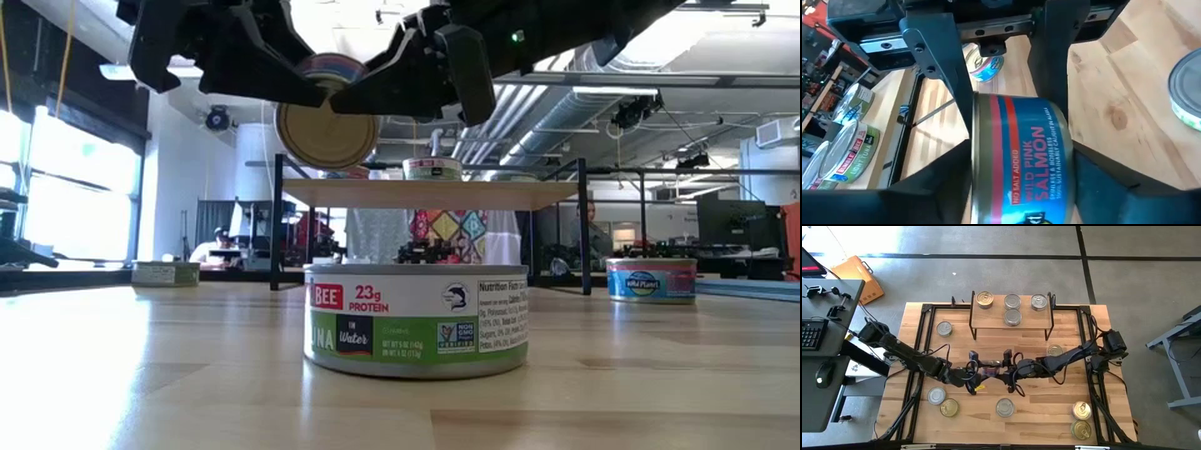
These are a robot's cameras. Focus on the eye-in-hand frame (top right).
Question: Tell me if the spot at pixel x=1084, y=125 is farther away than the tin at x=1020, y=163.
Answer: Yep.

Question: depth of the spot at pixel x=1015, y=105
Say it as you would aloud.
Answer: Ten centimetres.

Question: What's the camera's distance to the spot at pixel x=1057, y=38? Say it as you would aloud.
Answer: Twelve centimetres.

